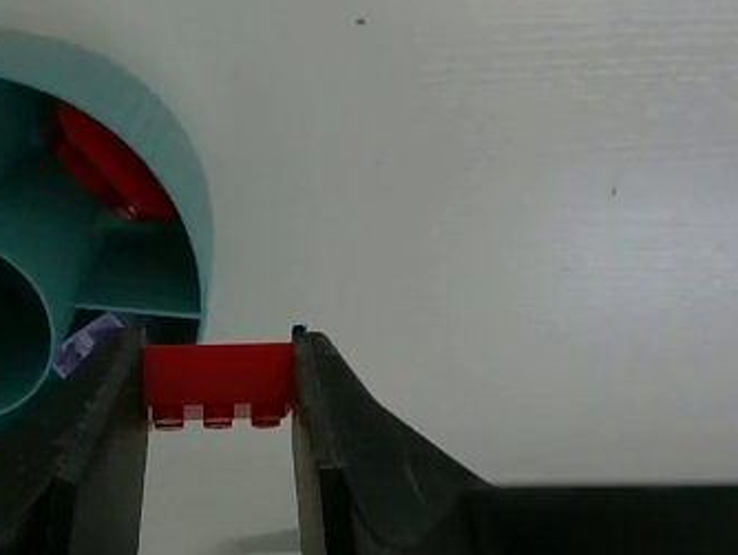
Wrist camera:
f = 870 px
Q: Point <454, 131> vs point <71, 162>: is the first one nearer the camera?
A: Nope.
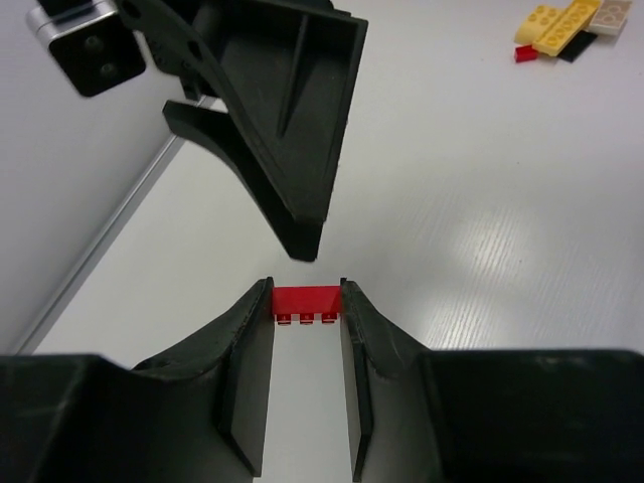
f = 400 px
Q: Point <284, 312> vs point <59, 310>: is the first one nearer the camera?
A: Yep.
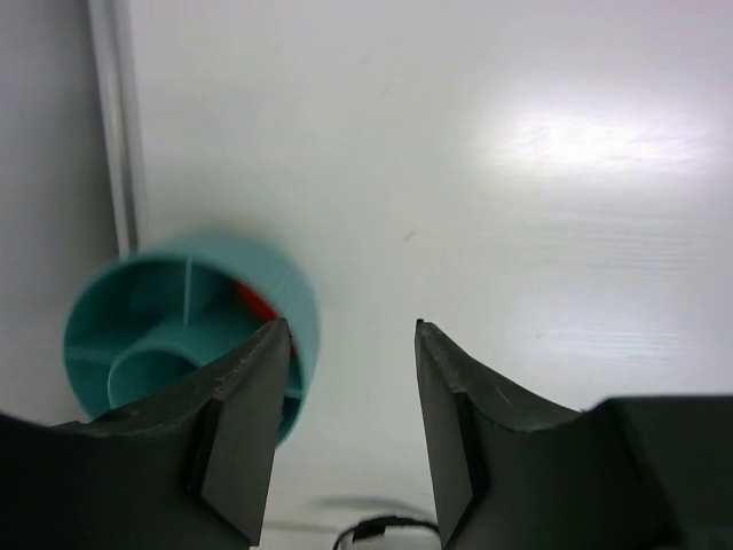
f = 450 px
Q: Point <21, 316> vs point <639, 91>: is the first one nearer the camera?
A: Nope.
